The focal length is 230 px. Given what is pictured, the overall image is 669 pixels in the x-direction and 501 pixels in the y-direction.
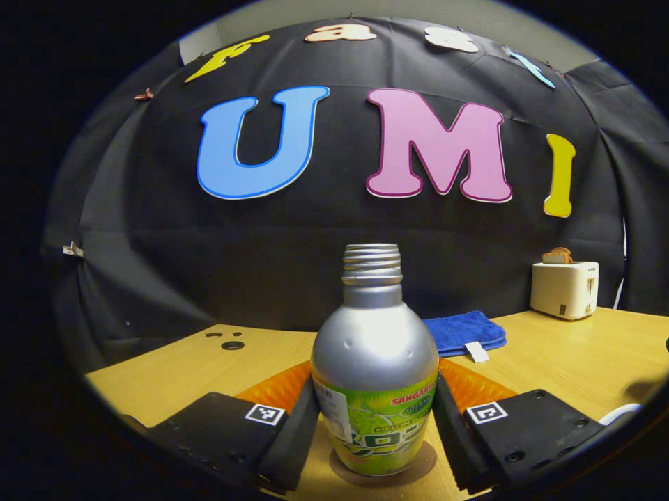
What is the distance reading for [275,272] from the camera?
44.1 cm

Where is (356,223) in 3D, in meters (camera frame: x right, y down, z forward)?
(0.041, -0.058, 0.421)

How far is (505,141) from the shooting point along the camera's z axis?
0.369 metres

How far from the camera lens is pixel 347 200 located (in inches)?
16.46

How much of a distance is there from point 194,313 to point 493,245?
0.720 meters

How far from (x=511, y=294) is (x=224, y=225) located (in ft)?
2.271

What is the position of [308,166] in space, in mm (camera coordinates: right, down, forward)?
(-57, -188, 414)

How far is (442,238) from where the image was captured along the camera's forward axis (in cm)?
41.3

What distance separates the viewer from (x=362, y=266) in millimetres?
93

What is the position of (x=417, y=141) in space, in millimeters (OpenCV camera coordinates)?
(159, -257, 384)

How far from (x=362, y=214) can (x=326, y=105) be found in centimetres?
30.2

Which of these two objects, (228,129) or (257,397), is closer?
(257,397)

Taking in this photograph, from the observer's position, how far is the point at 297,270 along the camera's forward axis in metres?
0.439

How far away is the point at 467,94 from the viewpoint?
37.1cm

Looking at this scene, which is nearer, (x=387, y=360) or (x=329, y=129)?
(x=387, y=360)

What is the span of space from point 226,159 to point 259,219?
0.187 m

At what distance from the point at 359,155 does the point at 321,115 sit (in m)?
0.147

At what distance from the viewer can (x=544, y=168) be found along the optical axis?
33.1cm

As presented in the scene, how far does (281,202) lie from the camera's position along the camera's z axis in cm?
42.8

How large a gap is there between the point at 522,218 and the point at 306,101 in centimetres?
60.0

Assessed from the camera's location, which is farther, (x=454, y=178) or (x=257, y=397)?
(x=454, y=178)
